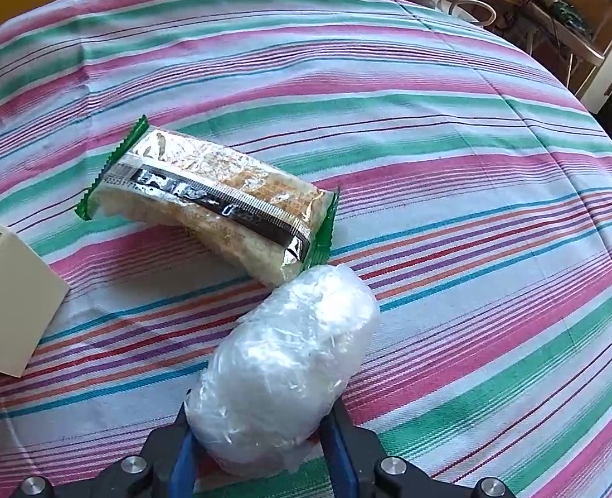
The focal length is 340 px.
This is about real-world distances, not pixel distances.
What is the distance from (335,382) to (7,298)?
0.125 m

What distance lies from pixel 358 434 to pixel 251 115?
174 mm

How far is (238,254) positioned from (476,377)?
0.370 ft

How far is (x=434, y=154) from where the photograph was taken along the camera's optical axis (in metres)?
0.194

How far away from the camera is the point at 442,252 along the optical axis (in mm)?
159

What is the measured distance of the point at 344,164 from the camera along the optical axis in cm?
17.9

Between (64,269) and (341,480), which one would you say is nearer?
(341,480)

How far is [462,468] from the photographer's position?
10.8 centimetres

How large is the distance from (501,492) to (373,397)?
0.220 feet

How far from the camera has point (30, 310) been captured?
106 mm

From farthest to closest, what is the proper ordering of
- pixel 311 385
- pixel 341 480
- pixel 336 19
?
pixel 336 19 > pixel 311 385 > pixel 341 480

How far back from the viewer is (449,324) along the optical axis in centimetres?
14.1

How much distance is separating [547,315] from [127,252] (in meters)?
0.216

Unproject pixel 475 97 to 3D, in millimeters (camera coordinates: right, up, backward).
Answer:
(141, 130, -241)

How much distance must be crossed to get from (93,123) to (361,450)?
9.13 inches

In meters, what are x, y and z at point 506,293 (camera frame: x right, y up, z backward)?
(0.103, -0.018, -0.153)

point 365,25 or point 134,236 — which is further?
point 365,25

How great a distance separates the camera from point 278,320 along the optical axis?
0.340 ft

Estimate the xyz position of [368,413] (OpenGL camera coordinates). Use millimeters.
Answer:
(25, -61, -118)

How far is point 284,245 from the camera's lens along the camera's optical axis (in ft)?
0.414

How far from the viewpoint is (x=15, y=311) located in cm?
9.7

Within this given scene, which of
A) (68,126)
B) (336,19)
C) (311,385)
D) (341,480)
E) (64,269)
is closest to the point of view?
(341,480)
